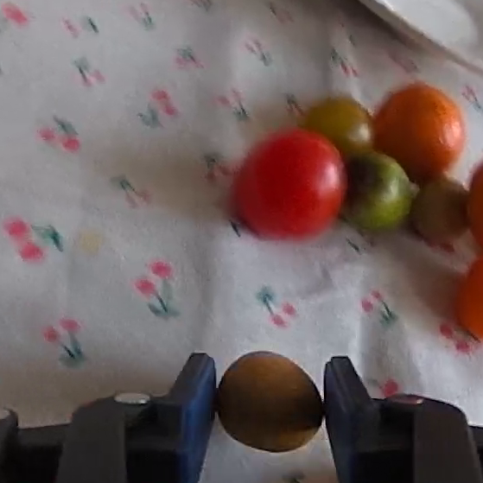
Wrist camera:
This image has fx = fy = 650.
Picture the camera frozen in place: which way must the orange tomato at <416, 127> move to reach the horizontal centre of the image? Left.
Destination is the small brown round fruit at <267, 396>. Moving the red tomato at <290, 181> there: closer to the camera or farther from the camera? Closer.
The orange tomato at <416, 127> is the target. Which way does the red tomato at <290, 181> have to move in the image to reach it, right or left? Right.
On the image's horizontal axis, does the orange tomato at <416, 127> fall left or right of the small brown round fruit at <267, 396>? Right.
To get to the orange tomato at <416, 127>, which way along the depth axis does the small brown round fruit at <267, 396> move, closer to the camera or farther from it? Farther.
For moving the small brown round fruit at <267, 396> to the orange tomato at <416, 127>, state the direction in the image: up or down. Up.
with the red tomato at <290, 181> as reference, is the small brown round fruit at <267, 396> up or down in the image Down.
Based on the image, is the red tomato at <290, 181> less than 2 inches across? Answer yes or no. Yes.
